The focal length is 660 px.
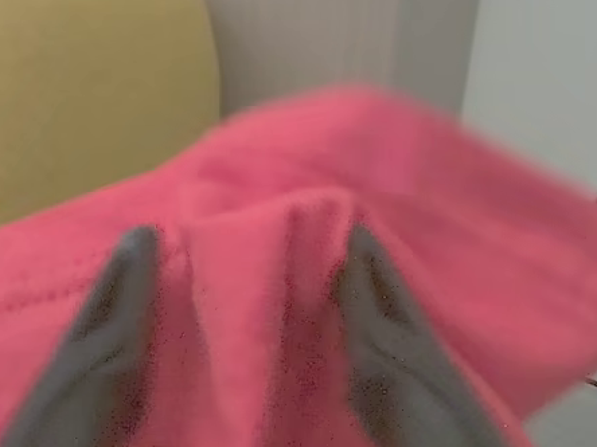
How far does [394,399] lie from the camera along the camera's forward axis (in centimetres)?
8.3

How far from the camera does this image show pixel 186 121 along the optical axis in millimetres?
581

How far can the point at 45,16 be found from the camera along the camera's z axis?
43.4 cm

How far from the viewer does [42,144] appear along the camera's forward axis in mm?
449

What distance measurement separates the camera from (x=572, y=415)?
1.567 feet

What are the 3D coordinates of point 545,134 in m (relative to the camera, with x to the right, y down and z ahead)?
(0.281, -0.103, 0.774)

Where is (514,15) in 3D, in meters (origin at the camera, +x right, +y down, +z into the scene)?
(0.242, -0.236, 0.750)

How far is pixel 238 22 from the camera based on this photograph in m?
0.632

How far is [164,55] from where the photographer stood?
0.537 meters

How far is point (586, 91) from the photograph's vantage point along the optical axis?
739 mm

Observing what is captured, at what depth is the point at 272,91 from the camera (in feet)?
2.083
